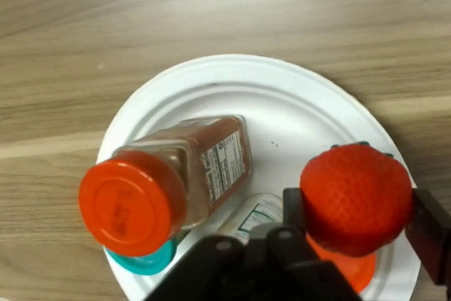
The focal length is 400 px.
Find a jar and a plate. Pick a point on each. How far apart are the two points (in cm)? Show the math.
Jar: pixel (152, 192), depth ~ 16.2 cm
Plate: pixel (304, 116), depth ~ 23.9 cm
Gap in the image plane ~ 7.6 cm
Depth gap = 23.9 - 16.2 = 7.7 cm
Distance = sqrt(gap in the image plane**2 + depth gap**2) = sqrt(7.6**2 + 7.7**2) = 10.8 cm
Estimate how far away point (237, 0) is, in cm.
23.9
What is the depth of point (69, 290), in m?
0.338
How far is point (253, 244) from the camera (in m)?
0.128
